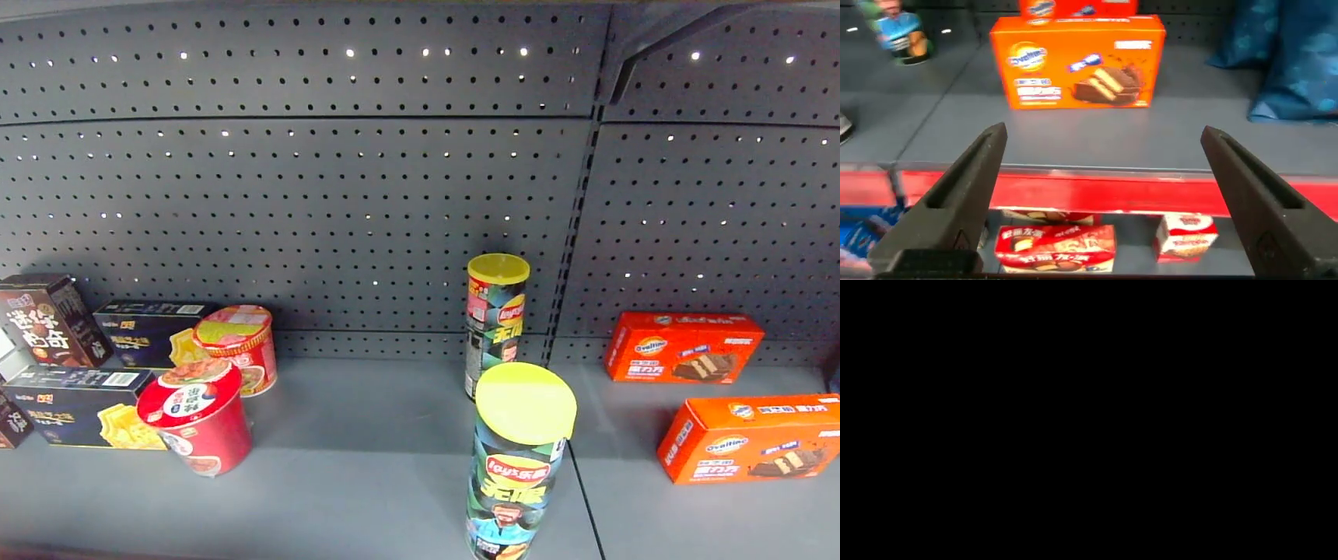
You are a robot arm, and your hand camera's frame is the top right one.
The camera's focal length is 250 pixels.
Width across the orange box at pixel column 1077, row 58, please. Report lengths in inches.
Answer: 4.0
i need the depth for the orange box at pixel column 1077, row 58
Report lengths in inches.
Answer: 10.8
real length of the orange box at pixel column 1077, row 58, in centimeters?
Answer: 17.7
